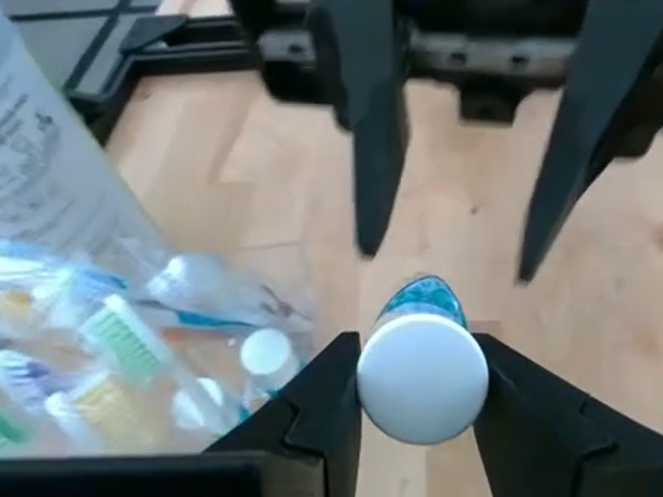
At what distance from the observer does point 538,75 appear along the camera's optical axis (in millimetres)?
163

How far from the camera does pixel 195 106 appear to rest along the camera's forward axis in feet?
1.626

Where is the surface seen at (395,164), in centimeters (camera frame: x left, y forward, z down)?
(-2.0, 15.4, -2.6)

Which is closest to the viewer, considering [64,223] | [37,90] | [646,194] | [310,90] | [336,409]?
[336,409]

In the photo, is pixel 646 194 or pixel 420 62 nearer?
pixel 420 62

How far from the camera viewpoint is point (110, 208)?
302 mm

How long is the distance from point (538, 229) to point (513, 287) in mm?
217

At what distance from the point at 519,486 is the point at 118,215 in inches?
11.25

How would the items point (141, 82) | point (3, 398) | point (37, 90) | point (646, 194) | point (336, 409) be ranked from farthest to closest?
1. point (141, 82)
2. point (646, 194)
3. point (37, 90)
4. point (3, 398)
5. point (336, 409)

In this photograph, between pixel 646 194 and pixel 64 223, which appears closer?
pixel 64 223

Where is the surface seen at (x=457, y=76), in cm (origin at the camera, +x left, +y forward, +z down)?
(-4.5, 17.5, -6.1)

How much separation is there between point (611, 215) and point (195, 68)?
414 millimetres

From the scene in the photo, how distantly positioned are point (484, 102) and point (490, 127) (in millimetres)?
250

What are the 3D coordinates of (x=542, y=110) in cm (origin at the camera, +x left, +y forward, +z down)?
(-18.1, 41.9, -11.8)

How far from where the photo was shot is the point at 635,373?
279mm

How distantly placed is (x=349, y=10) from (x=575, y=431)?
13.4 cm

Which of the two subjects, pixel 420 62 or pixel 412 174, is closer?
pixel 420 62

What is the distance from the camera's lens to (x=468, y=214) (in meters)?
0.367

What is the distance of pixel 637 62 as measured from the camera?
0.125 metres

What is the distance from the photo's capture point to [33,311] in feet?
0.534

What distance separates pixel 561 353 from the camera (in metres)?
0.294

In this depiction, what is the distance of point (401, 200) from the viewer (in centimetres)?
38.6

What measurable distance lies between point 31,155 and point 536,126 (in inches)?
14.03
